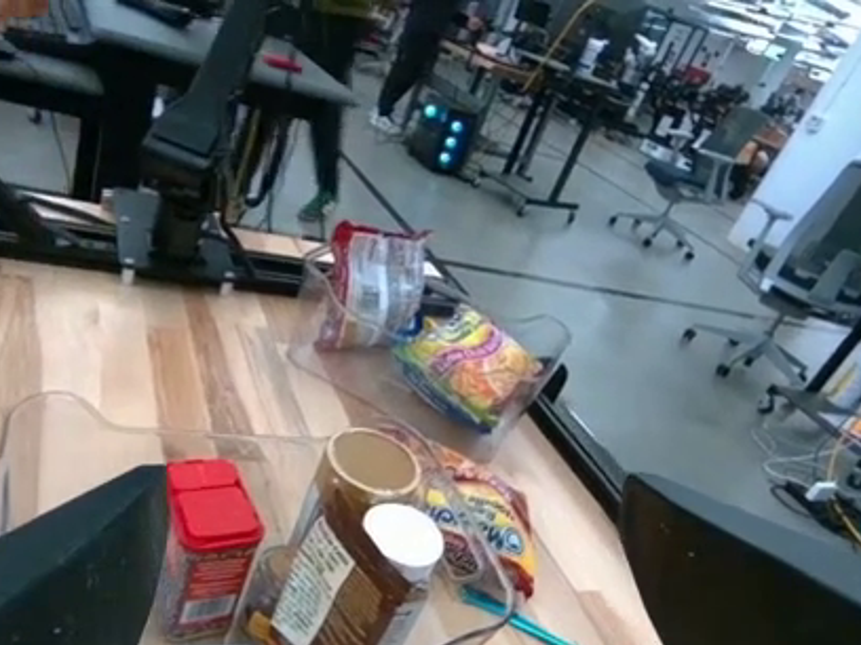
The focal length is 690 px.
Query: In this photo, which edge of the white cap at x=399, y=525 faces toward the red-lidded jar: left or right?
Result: Left
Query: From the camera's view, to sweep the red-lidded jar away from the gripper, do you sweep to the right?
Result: No
